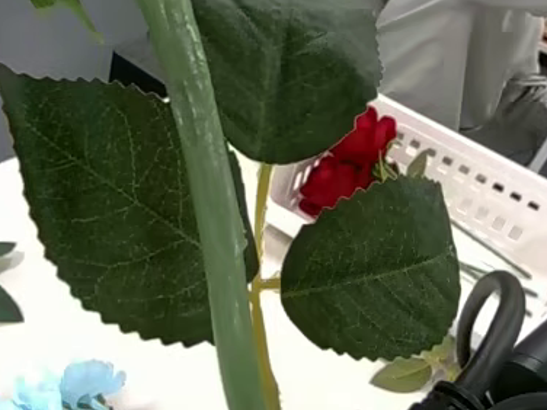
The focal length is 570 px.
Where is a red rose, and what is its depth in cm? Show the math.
Location: (368, 138)
Endpoints: (350, 162), (386, 116)
Size in pixels = sqrt((386 - 350)**2 + (162 - 116)**2) = 58 px
Actual size ~ 6.8 cm
Depth = focal length * actual size / size in pixels = 570 * 6.8 / 58 = 66.8 cm
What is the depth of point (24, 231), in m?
0.540
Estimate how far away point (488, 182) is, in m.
0.771
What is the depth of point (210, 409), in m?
0.447
